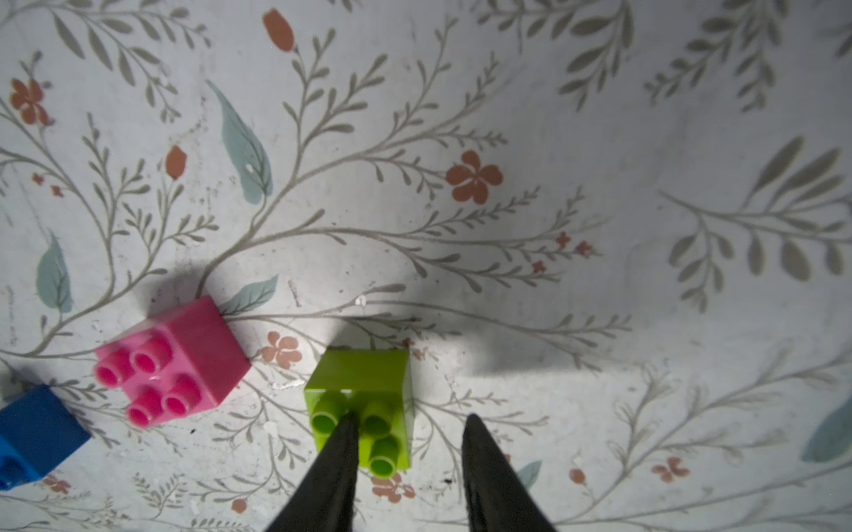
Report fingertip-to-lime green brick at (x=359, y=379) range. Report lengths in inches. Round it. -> Straight-line range from the fingertips to the lime green brick at (x=359, y=379): 1 inch.
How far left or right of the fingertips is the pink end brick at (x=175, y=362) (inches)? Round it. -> The lateral move that lines the hand up with the pink end brick at (x=175, y=362) is 3 inches to the left.
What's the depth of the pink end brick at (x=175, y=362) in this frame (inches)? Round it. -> The pink end brick at (x=175, y=362) is at a depth of 4 inches.
